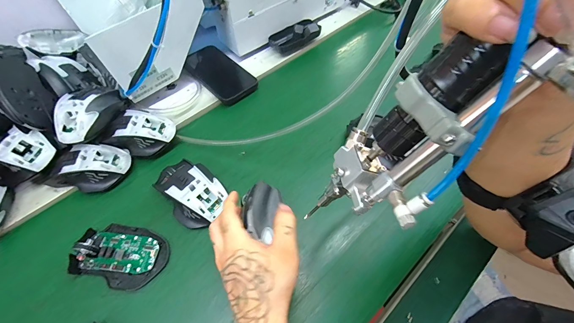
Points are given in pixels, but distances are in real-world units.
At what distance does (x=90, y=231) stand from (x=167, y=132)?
0.168m

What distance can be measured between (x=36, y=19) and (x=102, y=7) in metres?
0.105

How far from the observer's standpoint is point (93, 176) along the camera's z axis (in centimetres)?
39.2

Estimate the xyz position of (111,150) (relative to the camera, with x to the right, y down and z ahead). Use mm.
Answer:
(-265, -17, 419)

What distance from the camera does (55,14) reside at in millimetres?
489

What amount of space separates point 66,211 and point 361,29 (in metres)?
0.685

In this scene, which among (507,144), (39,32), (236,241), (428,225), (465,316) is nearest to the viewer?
(507,144)

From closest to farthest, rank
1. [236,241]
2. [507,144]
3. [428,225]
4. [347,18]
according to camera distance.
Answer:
[507,144]
[236,241]
[428,225]
[347,18]

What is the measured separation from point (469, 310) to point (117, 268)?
0.512 meters

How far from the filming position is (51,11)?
0.484 metres

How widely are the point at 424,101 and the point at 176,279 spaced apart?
336 millimetres

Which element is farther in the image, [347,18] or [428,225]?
[347,18]

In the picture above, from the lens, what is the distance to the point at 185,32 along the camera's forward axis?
449mm

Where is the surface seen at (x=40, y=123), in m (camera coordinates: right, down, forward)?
(-0.347, -0.053, 0.390)

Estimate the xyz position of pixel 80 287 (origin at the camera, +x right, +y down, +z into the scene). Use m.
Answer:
(-0.253, 0.154, 0.341)

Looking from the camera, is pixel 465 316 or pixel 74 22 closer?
pixel 465 316

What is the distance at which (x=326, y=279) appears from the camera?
342 millimetres

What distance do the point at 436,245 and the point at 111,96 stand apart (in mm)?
514

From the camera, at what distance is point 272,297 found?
0.803 feet

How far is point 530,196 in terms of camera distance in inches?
8.40

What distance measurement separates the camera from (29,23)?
47.1 cm

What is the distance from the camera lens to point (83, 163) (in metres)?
0.390

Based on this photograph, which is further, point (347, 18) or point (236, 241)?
point (347, 18)
